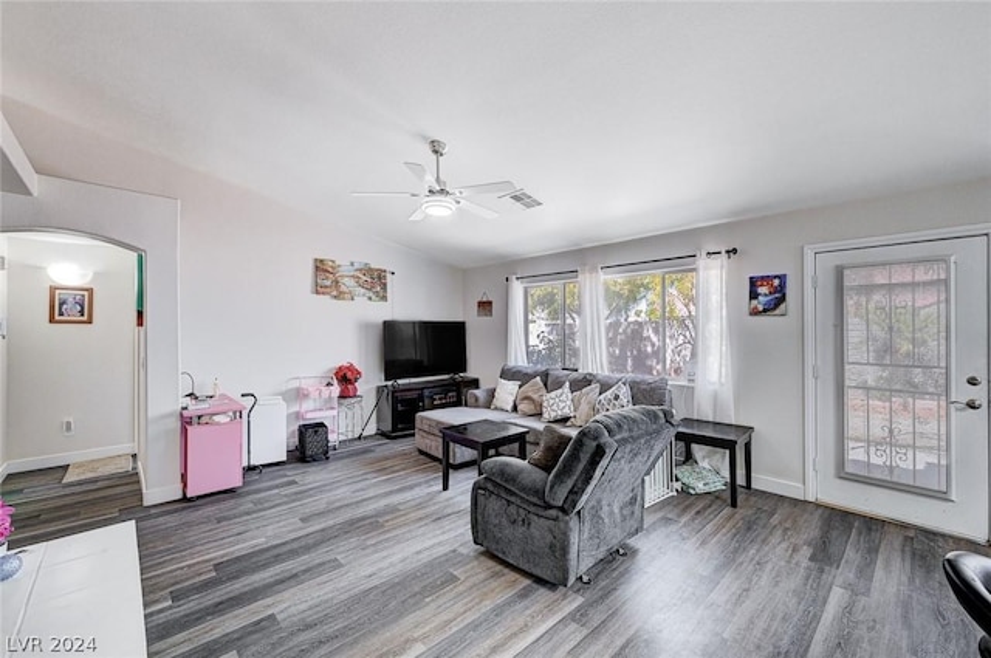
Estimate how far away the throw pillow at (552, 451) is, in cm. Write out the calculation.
Endpoints: (560, 428), (539, 469)
Real size ≈ 28.1 cm
Size in pixels = √((560 - 539)² + (469 - 428)²) = 46 px
Focal length ≈ 410 px
Depth = focal length · real size / size in pixels = 410 · 28.1 / 46 = 250.5 cm
